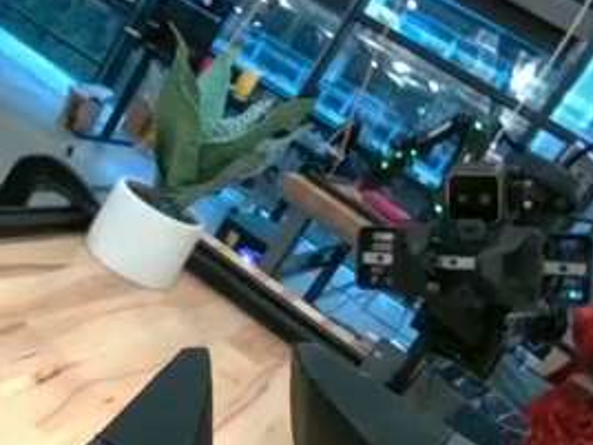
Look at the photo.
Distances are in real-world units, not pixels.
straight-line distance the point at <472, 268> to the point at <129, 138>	466.5 centimeters.
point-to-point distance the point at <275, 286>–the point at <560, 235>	40.6 centimeters.
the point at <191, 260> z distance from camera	81.6 centimeters.
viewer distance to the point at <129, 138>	503.4 centimeters.
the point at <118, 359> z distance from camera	51.9 centimeters.
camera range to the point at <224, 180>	68.0 centimeters.
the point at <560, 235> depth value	59.7 centimeters.
